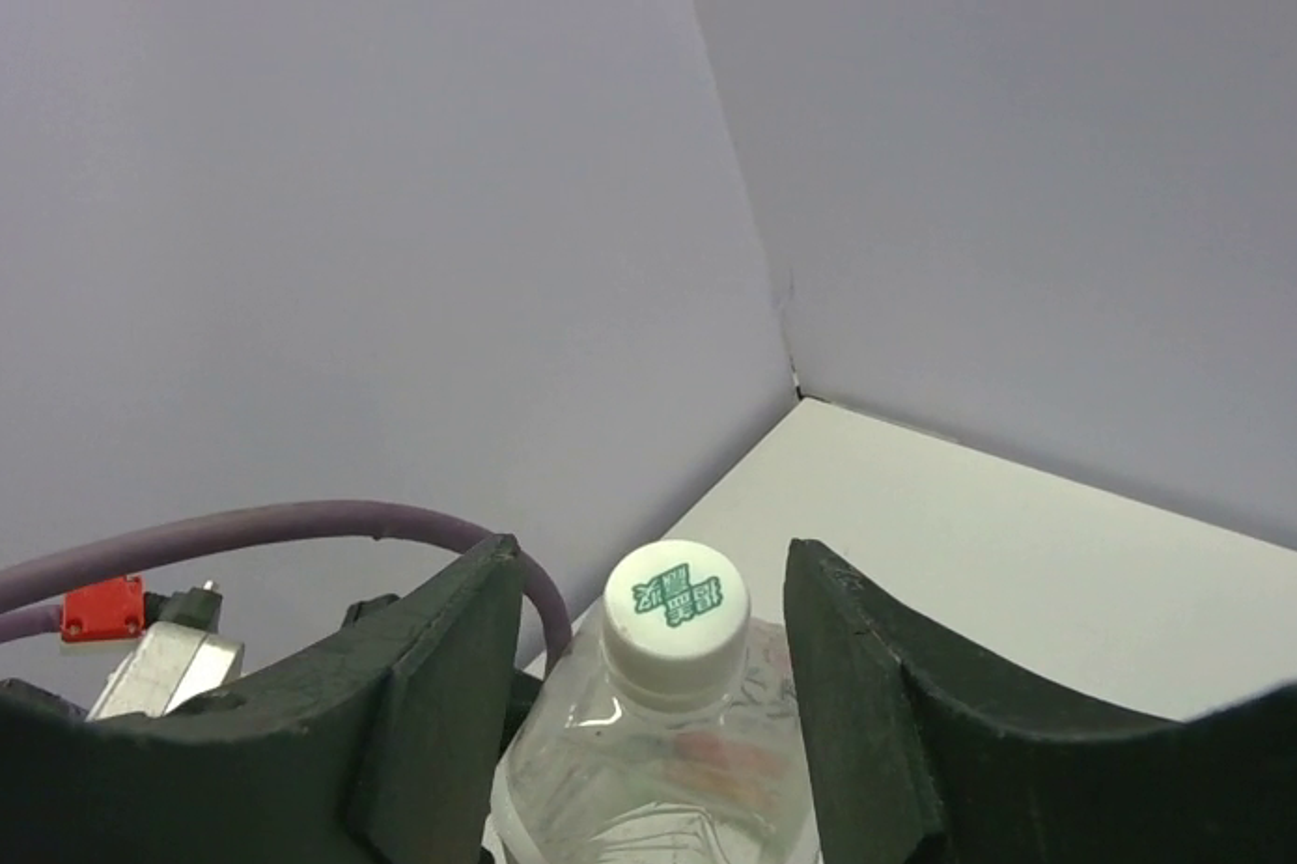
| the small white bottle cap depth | 0.154 meters. |
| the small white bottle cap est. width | 0.028 meters. |
